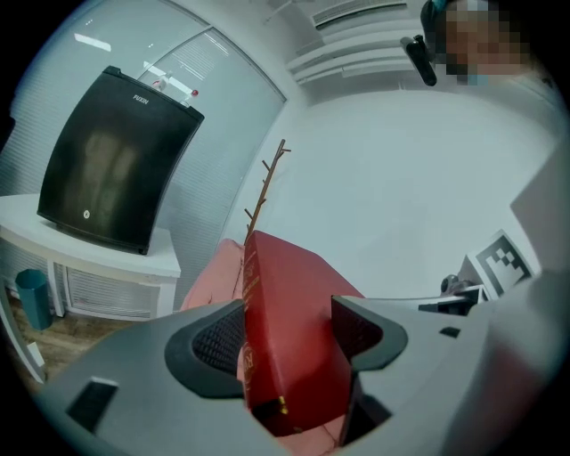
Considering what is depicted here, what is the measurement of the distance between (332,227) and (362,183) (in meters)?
0.35

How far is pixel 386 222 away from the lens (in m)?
0.63

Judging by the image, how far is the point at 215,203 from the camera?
943mm

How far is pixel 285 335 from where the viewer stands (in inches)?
2.60

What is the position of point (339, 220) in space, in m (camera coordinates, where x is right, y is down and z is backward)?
(0.320, -0.055, -0.790)

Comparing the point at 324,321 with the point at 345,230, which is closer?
the point at 324,321

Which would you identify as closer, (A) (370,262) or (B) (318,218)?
(A) (370,262)

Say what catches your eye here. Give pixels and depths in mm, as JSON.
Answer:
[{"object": "pink chair", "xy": [208, 276], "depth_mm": 448}, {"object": "thin coat stand", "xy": [263, 192], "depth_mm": 950}]

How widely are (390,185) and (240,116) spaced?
3.988 feet

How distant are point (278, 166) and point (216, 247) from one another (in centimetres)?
95.1

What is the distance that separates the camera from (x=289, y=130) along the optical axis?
4.116ft

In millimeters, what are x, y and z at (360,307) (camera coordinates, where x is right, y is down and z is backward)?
(43, 47, -68)

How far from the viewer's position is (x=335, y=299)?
86 mm

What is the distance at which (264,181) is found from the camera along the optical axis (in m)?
1.04

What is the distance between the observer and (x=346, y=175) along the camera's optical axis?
842mm

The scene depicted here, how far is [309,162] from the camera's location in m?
1.06

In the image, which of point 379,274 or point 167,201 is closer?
point 379,274

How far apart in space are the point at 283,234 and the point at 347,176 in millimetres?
615
